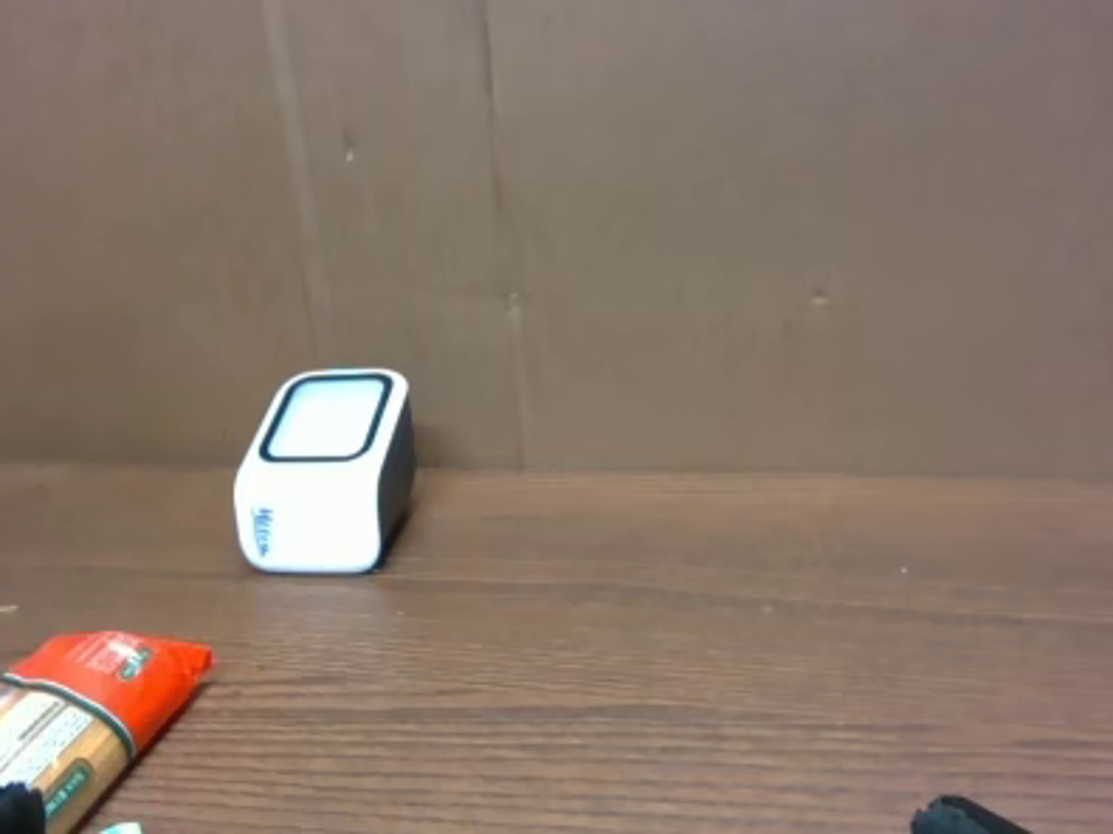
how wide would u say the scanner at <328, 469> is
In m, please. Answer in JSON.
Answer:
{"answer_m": 0.111}
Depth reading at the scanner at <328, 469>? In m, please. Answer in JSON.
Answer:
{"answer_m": 0.536}
